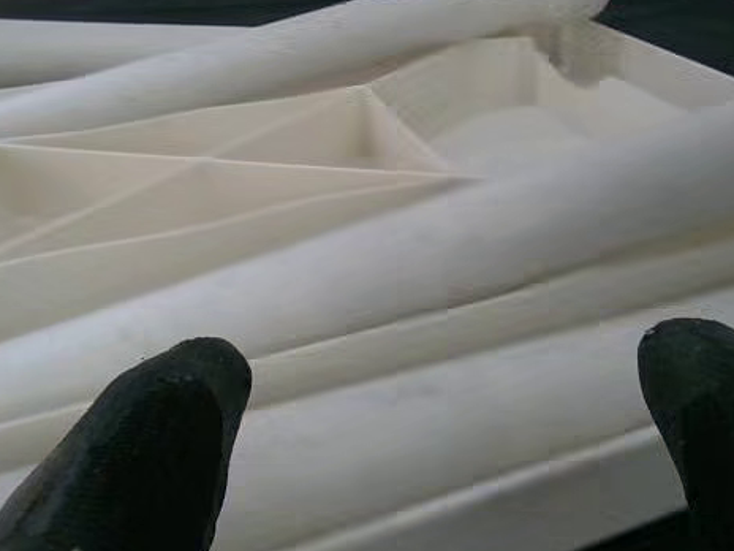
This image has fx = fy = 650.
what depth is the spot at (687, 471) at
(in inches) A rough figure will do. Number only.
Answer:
3
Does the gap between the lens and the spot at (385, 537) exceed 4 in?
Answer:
yes
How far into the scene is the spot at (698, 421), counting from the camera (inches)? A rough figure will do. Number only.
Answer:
3
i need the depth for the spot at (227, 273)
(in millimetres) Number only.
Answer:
153
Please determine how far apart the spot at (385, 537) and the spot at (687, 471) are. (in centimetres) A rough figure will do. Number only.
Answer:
7
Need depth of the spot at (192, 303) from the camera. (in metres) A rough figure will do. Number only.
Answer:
0.15
